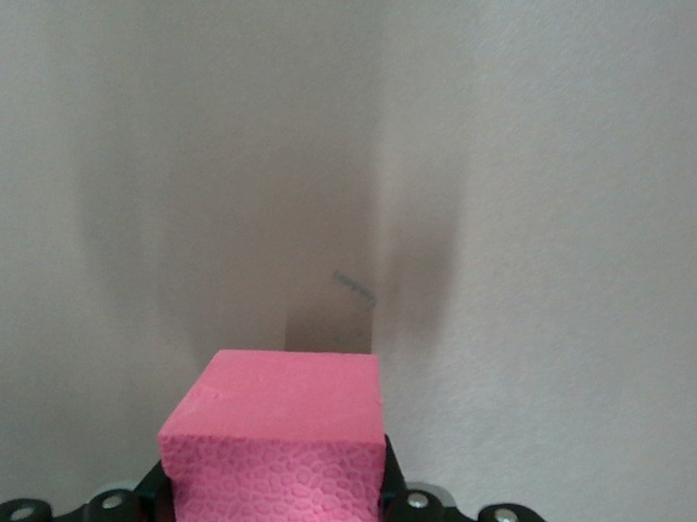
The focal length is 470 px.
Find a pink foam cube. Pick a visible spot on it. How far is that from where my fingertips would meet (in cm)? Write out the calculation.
Where the fingertips would meet: pixel (282, 474), depth ≈ 16.4 cm
Pink foam cube: pixel (275, 449), depth ≈ 11.5 cm
Ahead = object depth − fingertip depth = 11.5 − 16.4 = -4.9 cm
Right of the fingertips ≈ 0.1 cm
Down from the fingertips ≈ -2.5 cm
Total distance = √(ahead² + right² + down²) = √((-4.9)² + 0.1² + (-2.5)²) = 5.5 cm
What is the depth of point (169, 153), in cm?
18.2
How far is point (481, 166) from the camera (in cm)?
16.4
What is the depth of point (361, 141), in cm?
16.9
